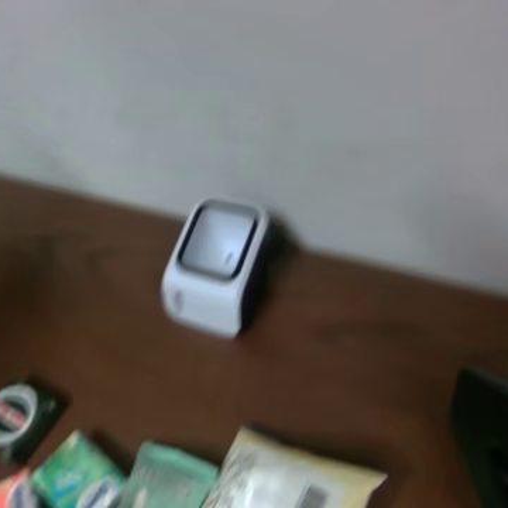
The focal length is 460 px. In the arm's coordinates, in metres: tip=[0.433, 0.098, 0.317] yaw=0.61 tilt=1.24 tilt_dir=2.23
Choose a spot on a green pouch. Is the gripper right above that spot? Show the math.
Green pouch: pixel (172, 480)
Spot straight below the gripper: below the picture
Offset right in the picture ≈ -0.068 m
Offset up in the picture ≈ 0.090 m
Picture right, in the arm's axes = (cos(yaw), sin(yaw)) = (cos(0.61), sin(0.61)) = (0.820, 0.573)
Picture up, in the arm's axes = (-sin(yaw), cos(yaw)) = (-0.573, 0.820)
Move = offset right * picture right + offset up * picture up = -0.068 * (0.820, 0.573) + 0.090 * (-0.573, 0.820) = (-0.107, 0.035) m
New position = tip + move = (0.433, 0.098) + (-0.107, 0.035) = (0.326, 0.133) m
Length of the move = sqrt((-0.107)^2 + 0.035^2) = 0.113 m
Lined up (within 0.02 m)? 0.113 >= 0.02, so no
